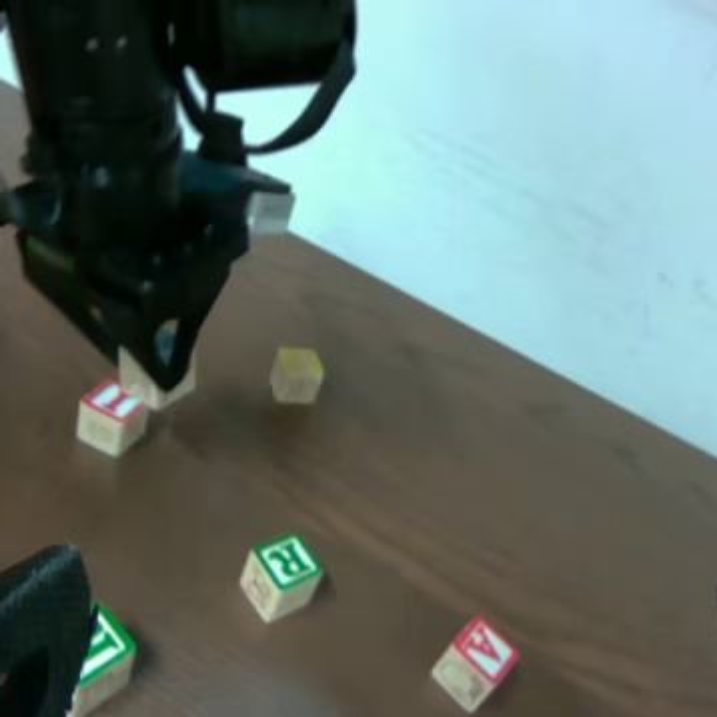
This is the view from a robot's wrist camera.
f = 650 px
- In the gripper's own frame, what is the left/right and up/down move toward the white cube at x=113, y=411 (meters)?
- left: 0.169 m and down: 0.118 m
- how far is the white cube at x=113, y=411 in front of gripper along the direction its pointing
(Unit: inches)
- 10.4 in
